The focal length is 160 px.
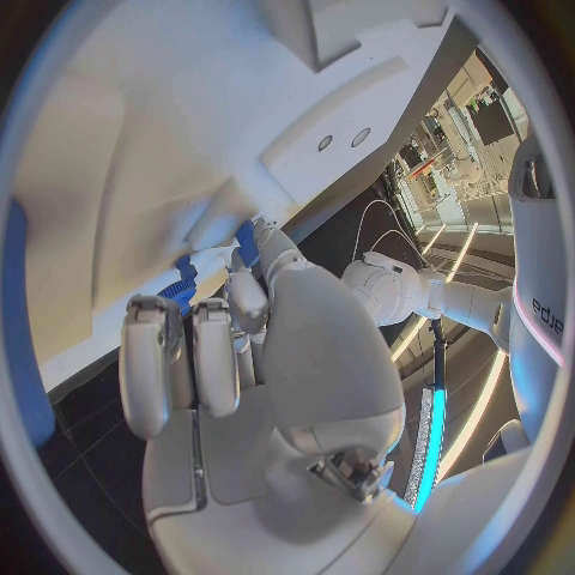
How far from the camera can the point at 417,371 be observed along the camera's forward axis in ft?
7.483

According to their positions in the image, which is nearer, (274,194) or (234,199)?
(234,199)

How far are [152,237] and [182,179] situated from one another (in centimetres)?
3.6

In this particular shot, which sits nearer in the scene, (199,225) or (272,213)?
(199,225)

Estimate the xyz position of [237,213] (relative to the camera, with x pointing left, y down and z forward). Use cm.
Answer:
(3.3, -4.4, 11.3)

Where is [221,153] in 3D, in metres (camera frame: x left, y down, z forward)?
(0.029, -0.051, 0.065)

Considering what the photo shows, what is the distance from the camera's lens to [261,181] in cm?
10.8

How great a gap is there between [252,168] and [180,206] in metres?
0.047

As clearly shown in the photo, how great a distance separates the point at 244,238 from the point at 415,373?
11.963 feet

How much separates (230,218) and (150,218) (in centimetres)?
5.8

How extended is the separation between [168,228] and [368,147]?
0.212 m

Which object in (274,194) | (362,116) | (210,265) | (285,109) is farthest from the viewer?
(210,265)

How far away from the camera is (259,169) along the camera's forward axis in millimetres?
95

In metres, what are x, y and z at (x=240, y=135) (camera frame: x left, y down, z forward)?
(0.020, -0.058, 0.063)

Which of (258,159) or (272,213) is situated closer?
(258,159)

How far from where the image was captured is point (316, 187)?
0.179 m

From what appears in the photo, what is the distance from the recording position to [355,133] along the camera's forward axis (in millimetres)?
104

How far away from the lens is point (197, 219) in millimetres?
95

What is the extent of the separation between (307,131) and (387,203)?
2.315 feet

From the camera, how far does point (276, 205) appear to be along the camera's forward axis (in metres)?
0.157

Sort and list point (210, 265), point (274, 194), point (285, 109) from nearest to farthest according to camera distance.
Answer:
point (285, 109) < point (274, 194) < point (210, 265)

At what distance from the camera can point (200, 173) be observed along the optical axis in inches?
2.58

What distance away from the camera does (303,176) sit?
0.419ft
